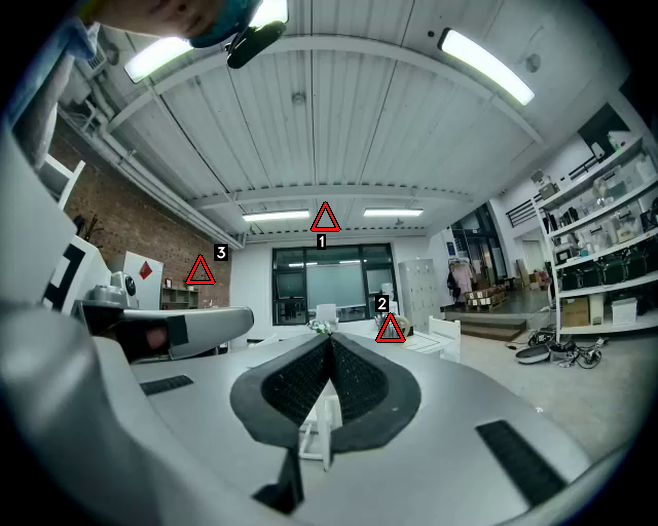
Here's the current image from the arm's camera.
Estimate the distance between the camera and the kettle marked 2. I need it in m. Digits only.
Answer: 0.83
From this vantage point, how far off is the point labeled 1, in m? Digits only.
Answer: 3.46
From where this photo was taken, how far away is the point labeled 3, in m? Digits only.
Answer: 2.63
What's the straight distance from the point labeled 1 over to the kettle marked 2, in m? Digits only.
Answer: 2.99
